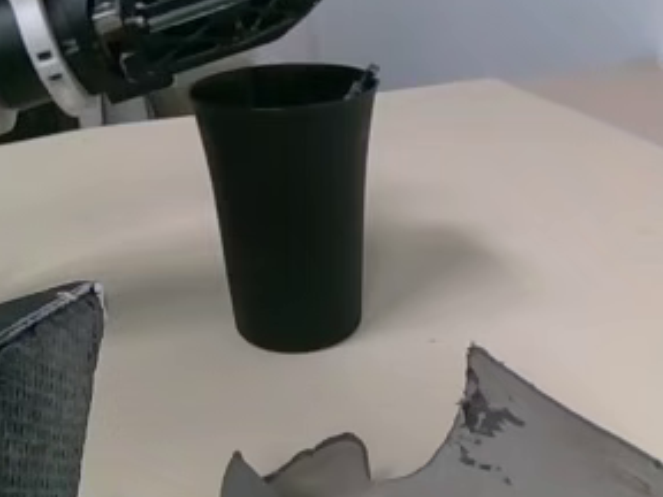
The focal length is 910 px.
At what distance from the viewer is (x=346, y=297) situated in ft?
1.320

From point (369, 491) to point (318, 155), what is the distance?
13.3 centimetres

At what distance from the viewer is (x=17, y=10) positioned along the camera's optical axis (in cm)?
33.3

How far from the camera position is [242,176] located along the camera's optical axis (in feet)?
1.216

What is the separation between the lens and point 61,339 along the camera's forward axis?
0.281 ft

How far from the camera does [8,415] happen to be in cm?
7.3

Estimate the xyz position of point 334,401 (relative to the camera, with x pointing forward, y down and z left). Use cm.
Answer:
(36.7, 6.2, -0.2)

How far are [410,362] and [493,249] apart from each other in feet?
0.408

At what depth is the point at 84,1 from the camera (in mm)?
332

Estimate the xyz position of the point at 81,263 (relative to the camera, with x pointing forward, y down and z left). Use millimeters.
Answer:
(500, 8, 137)

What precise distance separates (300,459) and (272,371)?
104 millimetres

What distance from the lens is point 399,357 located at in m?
0.396

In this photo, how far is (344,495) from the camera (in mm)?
302

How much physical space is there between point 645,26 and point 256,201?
666mm

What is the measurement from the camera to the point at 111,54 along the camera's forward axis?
33.3 cm

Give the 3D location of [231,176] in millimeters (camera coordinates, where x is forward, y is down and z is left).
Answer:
(374, -30, 41)
